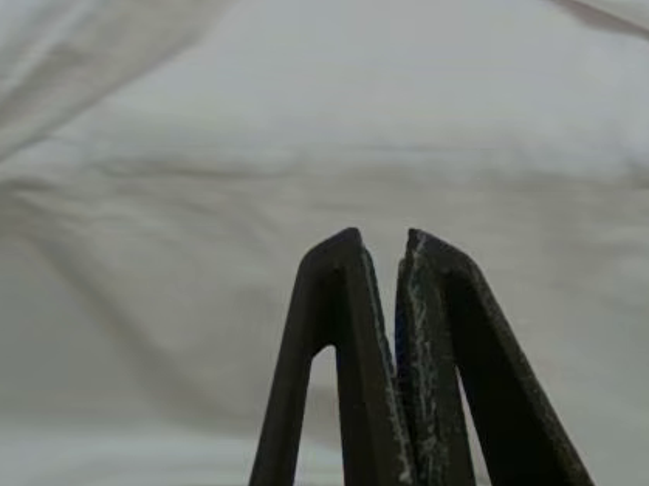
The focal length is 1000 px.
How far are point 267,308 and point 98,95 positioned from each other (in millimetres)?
133

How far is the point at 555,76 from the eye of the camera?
502 millimetres

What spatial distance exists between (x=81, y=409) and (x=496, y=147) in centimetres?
27.1

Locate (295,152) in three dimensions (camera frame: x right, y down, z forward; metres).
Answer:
(-0.014, -0.042, 0.482)

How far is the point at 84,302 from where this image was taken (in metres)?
0.521

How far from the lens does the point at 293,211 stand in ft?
1.611

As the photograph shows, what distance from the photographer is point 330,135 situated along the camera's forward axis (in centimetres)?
48.2

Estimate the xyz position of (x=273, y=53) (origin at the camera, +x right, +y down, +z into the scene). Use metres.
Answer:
(-0.025, -0.092, 0.497)

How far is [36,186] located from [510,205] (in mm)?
229

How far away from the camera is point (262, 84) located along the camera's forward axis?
1.600ft

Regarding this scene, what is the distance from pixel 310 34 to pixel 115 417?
237mm

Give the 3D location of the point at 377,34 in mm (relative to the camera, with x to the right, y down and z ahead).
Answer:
(26, -103, 509)

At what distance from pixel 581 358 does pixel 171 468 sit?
23.6 cm

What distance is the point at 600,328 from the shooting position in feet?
1.738

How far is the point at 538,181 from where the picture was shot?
19.37 inches

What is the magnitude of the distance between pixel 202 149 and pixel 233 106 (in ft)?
0.083

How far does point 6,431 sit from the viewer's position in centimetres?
56.9

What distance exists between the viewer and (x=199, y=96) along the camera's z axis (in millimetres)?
482
